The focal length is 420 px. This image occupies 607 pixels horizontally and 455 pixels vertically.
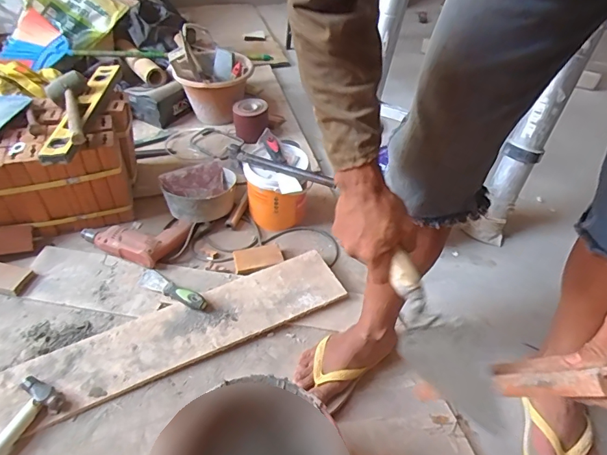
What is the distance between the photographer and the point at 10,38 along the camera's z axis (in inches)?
56.15

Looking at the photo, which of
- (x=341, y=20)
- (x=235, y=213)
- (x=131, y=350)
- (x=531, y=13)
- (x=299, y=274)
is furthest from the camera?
(x=235, y=213)

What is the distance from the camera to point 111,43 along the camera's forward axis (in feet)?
4.942

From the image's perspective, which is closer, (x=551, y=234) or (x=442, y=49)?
(x=442, y=49)

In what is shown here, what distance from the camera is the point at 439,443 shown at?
0.729 m

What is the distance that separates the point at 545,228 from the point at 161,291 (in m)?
0.964

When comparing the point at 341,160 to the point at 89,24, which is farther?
the point at 89,24

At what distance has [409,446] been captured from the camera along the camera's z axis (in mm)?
723

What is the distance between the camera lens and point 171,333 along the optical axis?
828mm

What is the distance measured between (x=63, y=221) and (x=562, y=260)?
121.4 cm

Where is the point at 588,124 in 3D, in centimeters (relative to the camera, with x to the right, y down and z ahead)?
(102.3, -36.8, 158.7)

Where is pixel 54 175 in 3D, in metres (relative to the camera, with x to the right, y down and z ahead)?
(-0.563, -0.117, 0.918)

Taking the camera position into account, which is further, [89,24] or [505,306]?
[89,24]

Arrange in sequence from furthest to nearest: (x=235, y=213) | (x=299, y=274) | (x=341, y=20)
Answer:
1. (x=235, y=213)
2. (x=299, y=274)
3. (x=341, y=20)

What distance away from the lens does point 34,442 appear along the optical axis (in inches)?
26.56

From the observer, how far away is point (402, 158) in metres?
0.563

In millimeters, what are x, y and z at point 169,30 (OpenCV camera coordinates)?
(-502, -730, 1541)

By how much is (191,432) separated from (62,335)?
430 millimetres

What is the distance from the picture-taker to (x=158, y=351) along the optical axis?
80.0 centimetres

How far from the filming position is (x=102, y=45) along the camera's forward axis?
148.3 centimetres

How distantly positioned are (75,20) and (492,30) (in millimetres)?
1512

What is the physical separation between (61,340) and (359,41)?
2.578 feet

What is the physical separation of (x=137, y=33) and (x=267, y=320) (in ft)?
4.017
